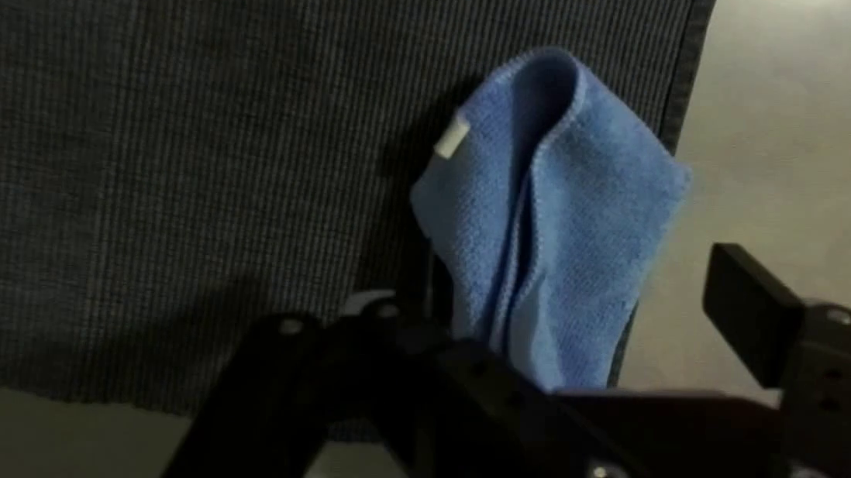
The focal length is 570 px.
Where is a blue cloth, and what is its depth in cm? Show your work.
Position in the image: (548, 204)
Opposite edges: (448, 158), (645, 273)
Span in the image = sqrt((645 - 448)**2 + (273 - 158)**2) = 228 px
True span ~ 8.4 cm
Distance = focal length * true span / span in the image = 570 * 8.4 / 228 = 21.0 cm
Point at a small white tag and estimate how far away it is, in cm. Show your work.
Position in the image: (458, 128)
Opposite edges: (439, 156), (463, 120)
Span in the image = sqrt((463 - 439)**2 + (156 - 120)**2) = 43 px
True span ~ 1.5 cm
Distance = focal length * true span / span in the image = 570 * 1.5 / 43 = 19.9 cm
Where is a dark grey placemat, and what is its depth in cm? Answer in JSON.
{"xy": [217, 95], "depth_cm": 20.4}
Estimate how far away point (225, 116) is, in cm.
20.6
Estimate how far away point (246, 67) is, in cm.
20.4
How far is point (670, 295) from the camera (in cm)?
24.6
